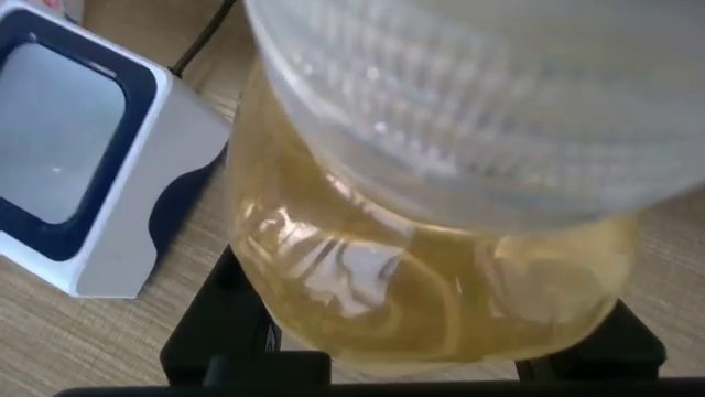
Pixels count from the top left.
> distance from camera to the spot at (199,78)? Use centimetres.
~20.4 centimetres
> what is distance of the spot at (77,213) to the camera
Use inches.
~5.8 inches
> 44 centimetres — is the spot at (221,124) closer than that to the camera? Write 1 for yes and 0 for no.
1
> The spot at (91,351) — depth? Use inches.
~6.8 inches
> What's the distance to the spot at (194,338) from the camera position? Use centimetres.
~7.1 centimetres
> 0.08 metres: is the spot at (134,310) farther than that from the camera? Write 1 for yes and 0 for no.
1
